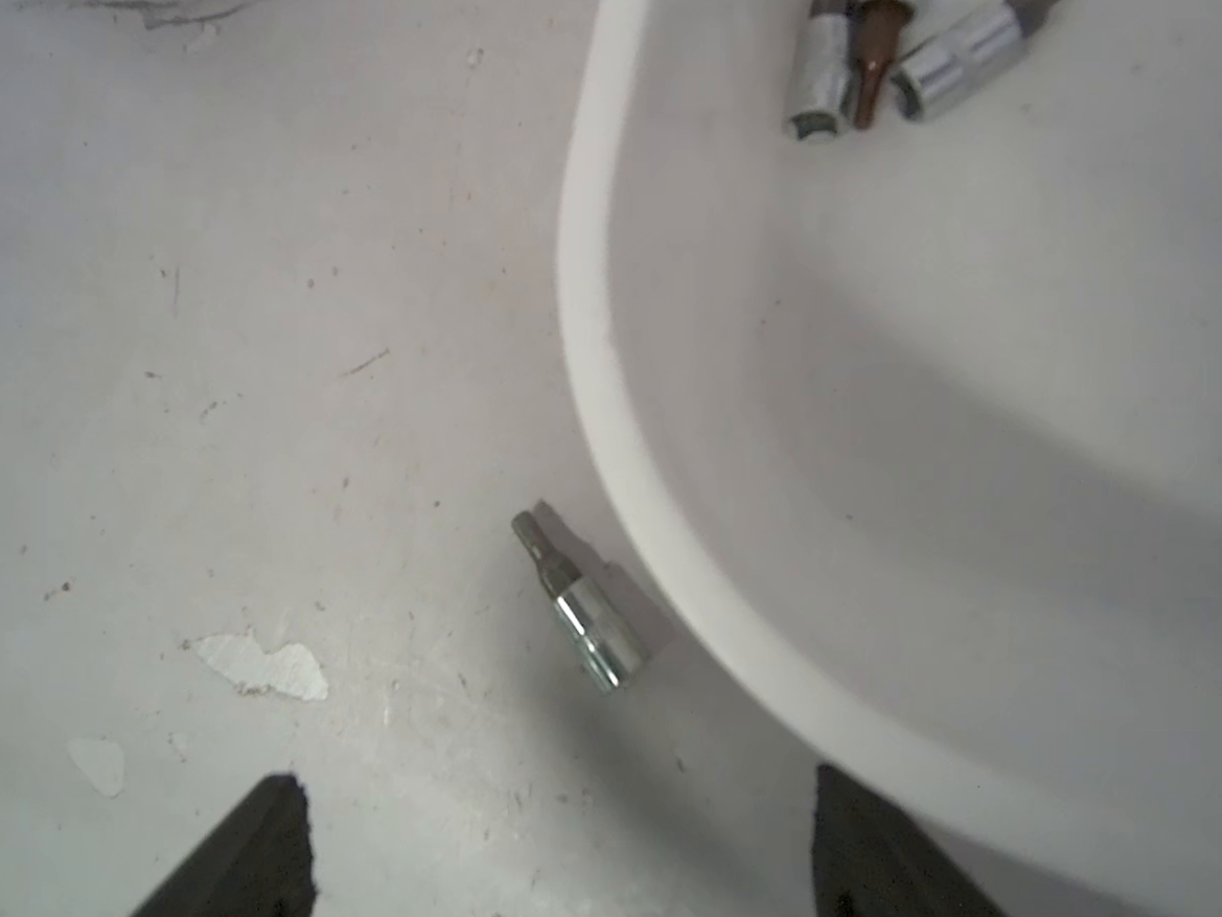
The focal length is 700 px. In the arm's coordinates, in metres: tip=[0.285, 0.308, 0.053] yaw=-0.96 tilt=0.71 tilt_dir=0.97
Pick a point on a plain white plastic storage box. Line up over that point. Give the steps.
Plain white plastic storage box: at (1070, 392)
Where the gripper would land: (613, 741)
Gap right in the picture ≈ 0.076 m
Gap up in the picture ≈ 0.055 m
Picture right, in the arm's axes = (cos(yaw), sin(yaw)) = (cos(-0.96), sin(-0.96)) = (0.574, -0.819)
Picture up, in the arm's axes = (-sin(yaw), cos(yaw)) = (0.819, 0.574)
Move = gap right × picture right + gap up × picture up = 0.076 × (0.574, -0.819) + 0.055 × (0.819, 0.574) = (0.089, -0.031) m
Target = tip + move = (0.285, 0.308) + (0.089, -0.031) = (0.374, 0.277) m
Length of the move = √(0.089² + (-0.031)²) = 0.094 m
Lined up to begin with (within 0.02 m)? 0.094 ≥ 0.02, so no
